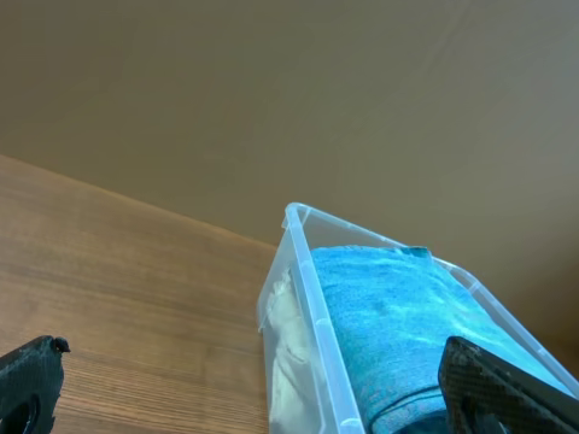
Going by depth from the camera, is the spot at <129, 194> the nearer one relative to the container at <314, 306>? -> nope
Can you tell how far the spot at <11, 117> is from the camera? Report lengths in cm. -> about 50.1 cm
Now find how far the container at <314, 306> is from the spot at <499, 287>. Report lengths in cm. -> about 62.3 cm
Check: the spot at <92, 264> nearer than 20 cm to camera? -> nope
Need depth of the spot at <135, 145> from the camera. Report lengths in cm. -> about 54.5 cm
What's the camera's distance to the spot at <499, 287>? Report lengths in cm. -> about 77.9 cm
what's the real distance the spot at <129, 194> to the spot at <372, 376>
Report lengths in cm. -> about 45.1 cm
